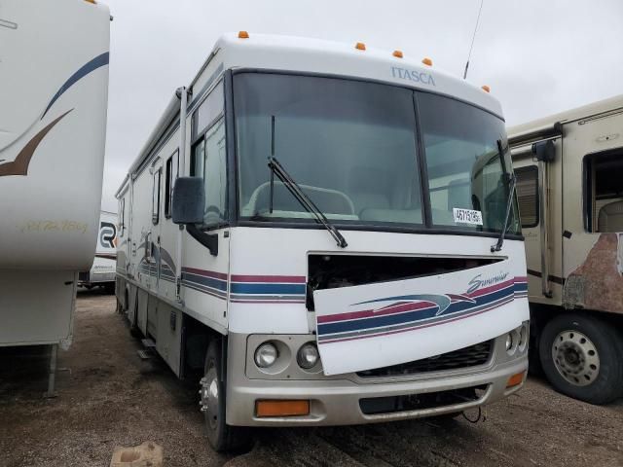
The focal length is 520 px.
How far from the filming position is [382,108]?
11.0 feet

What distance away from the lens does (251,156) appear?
3.04m

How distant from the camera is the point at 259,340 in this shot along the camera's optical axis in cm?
279

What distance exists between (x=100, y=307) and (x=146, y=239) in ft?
23.5

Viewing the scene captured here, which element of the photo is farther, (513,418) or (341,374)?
(513,418)

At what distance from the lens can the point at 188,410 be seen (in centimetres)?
453

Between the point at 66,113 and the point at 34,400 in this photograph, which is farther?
the point at 34,400

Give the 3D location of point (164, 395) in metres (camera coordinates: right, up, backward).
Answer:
(-1.42, -1.56, -4.96)

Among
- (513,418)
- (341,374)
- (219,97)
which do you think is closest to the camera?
(341,374)

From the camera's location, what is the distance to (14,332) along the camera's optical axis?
462 centimetres

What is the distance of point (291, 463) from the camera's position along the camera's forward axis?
3.37 m

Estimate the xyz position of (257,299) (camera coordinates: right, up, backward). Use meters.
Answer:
(-0.30, -0.36, -2.83)

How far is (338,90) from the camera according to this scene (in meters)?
3.27

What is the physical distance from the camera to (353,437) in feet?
12.5

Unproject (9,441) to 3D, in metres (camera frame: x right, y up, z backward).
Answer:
(-2.21, -1.52, -3.77)

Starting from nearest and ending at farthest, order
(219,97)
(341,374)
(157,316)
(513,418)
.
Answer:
(341,374), (219,97), (513,418), (157,316)

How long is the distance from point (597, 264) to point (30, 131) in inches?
197

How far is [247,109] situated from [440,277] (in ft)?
5.06

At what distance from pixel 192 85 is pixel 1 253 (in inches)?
74.3

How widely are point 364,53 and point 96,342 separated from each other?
247 inches

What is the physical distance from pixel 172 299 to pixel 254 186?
1920 mm

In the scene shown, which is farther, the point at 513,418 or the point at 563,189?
the point at 563,189

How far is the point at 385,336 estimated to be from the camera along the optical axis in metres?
2.93
